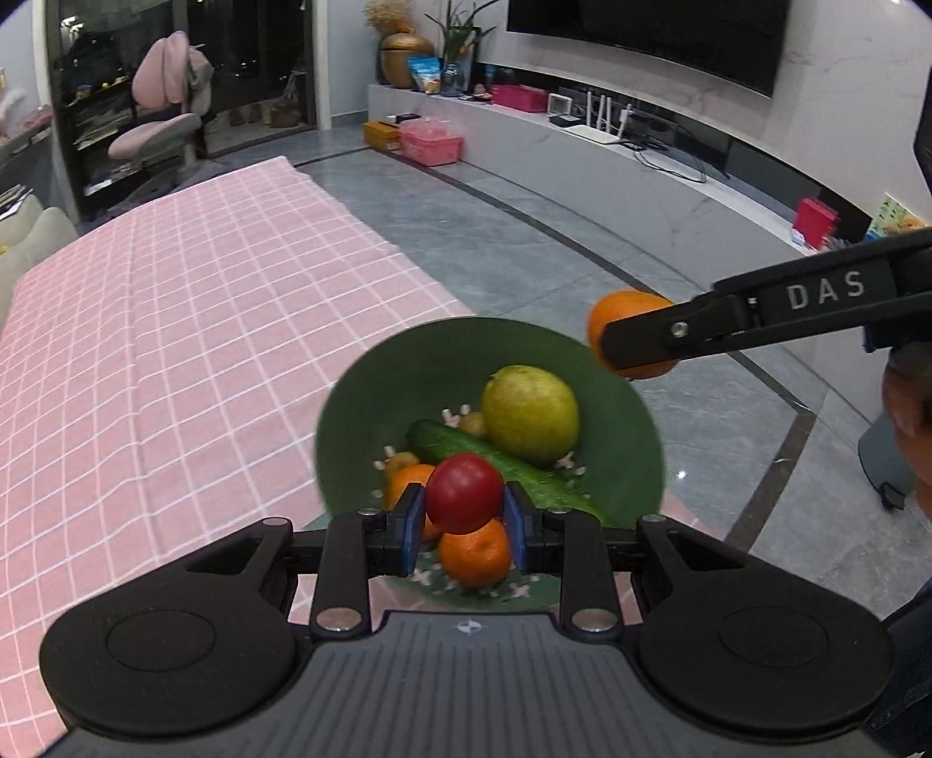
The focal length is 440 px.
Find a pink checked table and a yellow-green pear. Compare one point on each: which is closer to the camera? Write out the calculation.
Pink checked table: at (173, 326), depth ≈ 39.6 cm
Yellow-green pear: at (529, 413), depth ≈ 26.2 cm
Depths: 26.2 < 39.6
Closer: yellow-green pear
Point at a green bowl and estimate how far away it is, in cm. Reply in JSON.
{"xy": [406, 372], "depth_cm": 29.4}
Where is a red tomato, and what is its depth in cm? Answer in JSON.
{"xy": [464, 492], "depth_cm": 13.8}
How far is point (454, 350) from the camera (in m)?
0.30
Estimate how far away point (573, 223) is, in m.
1.50
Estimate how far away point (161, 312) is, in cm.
41.3
